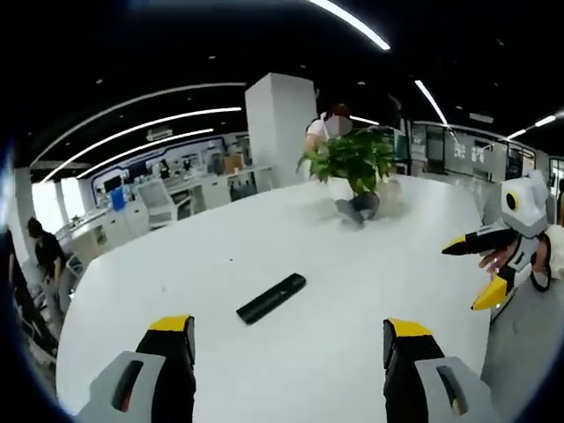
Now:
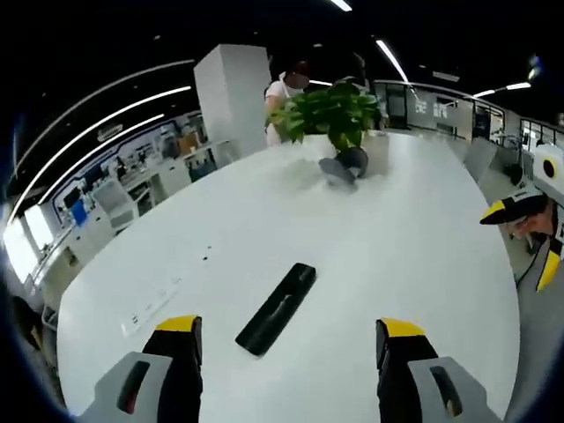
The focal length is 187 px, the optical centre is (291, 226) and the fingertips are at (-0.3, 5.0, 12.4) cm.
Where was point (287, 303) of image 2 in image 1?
[279, 297]
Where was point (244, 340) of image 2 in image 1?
[242, 313]
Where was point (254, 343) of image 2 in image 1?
[248, 317]
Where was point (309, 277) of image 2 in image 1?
[299, 285]
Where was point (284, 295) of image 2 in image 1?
[279, 291]
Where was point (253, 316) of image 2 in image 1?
[253, 299]
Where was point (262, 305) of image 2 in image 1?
[261, 294]
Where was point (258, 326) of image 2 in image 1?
[254, 307]
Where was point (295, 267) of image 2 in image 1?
[292, 275]
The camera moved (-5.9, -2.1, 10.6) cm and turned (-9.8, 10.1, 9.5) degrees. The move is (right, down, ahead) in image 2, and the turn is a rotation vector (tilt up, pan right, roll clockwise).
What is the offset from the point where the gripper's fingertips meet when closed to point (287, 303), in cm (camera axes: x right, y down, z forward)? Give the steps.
In image 1: (279, 297)
Lens distortion: small
Without the rotation = (279, 297) rotated by (9.8, -10.1, -9.5) degrees = (256, 267)
Disparity in y = 267 - 303 = -36 px
Pixels from centre = 267 - 226 = 41 px
Depth = (focal length · move down - pixels from centre · move ahead) / disparity = (187 · (-2.1) - 41 · 10.6) / (-36) = (-392.7 - 434.6) / (-36) = -827.3 / (-36) = 23.0 cm
Right of the camera ≈ -0.5 cm
Down from the camera ≈ 10.1 cm
From the fingertips = (right, down, depth) - fingertips = (-0.5, 10.1, 23.0) - (-0.3, 5.0, 12.4) = (-0.2, 5.1, 10.6) cm
Between the fingers? no
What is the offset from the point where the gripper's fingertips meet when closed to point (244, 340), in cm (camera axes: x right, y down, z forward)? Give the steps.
In image 1: (242, 313)
Lens distortion: too large to triangulate
Depth by eye ≈ 19.4 cm
Right of the camera ≈ -5.8 cm
Down from the camera ≈ 14.1 cm
From the fingertips = (right, down, depth) - fingertips = (-5.8, 14.1, 19.4) - (-0.3, 5.0, 12.4) = (-5.5, 9.1, 7.0) cm
Between the fingers? no
